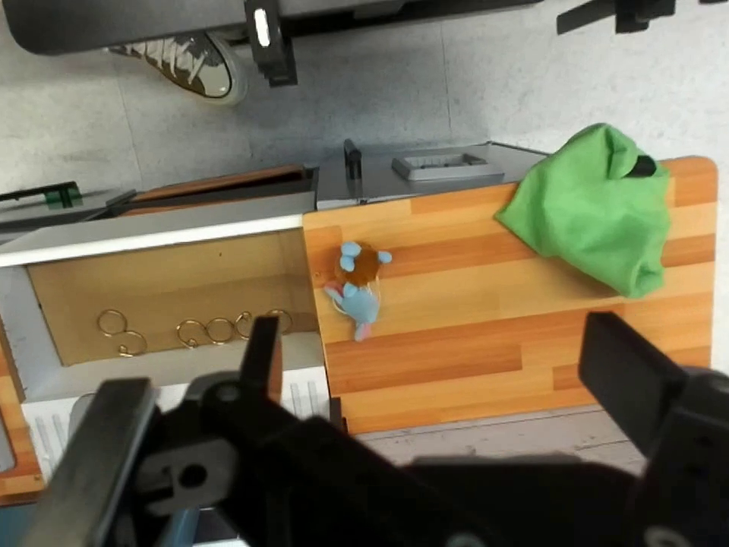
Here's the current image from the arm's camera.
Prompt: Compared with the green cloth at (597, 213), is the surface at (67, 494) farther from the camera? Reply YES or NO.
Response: NO

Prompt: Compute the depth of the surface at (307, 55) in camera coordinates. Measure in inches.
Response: 42.0 in

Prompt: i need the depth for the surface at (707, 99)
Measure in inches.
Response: 43.1 in

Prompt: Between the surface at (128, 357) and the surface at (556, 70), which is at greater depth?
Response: The surface at (556, 70)

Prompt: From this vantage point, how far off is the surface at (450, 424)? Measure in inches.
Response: 23.7 in

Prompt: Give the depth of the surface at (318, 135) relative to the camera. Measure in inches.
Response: 43.8 in

